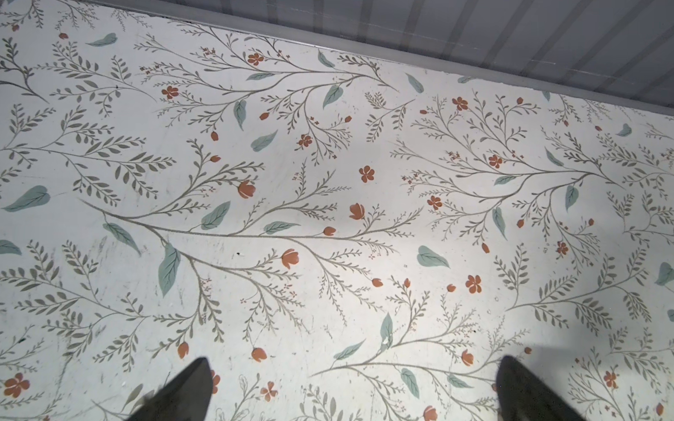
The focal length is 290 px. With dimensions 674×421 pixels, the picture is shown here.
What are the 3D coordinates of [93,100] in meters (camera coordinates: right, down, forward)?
(-0.234, -0.100, 0.293)

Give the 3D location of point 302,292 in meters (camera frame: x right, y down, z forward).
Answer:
(-0.029, 0.066, 0.251)

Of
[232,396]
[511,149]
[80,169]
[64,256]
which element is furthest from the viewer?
[511,149]

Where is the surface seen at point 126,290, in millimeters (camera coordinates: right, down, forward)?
(-167, 60, 242)

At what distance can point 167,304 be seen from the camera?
0.241 metres

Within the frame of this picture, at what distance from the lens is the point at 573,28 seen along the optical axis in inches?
12.44

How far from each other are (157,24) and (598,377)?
0.553 metres

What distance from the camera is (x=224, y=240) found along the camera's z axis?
26.0cm

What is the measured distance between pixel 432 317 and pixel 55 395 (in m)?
0.289

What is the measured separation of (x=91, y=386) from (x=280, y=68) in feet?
1.016

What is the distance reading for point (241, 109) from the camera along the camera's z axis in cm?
30.4

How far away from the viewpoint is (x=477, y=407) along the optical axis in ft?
0.760

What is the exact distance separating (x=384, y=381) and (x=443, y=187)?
7.09 inches

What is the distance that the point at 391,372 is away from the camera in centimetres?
23.6

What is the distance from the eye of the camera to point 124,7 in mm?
349

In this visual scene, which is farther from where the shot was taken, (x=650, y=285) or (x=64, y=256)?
(x=650, y=285)

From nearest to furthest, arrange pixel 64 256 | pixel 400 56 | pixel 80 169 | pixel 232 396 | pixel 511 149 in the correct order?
pixel 232 396, pixel 64 256, pixel 80 169, pixel 511 149, pixel 400 56

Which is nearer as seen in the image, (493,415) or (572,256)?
(493,415)

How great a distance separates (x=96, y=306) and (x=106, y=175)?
0.106 metres

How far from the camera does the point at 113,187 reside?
0.267 metres

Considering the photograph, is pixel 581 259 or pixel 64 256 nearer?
pixel 64 256

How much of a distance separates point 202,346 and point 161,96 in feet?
0.750

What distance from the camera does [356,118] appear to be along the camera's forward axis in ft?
1.024
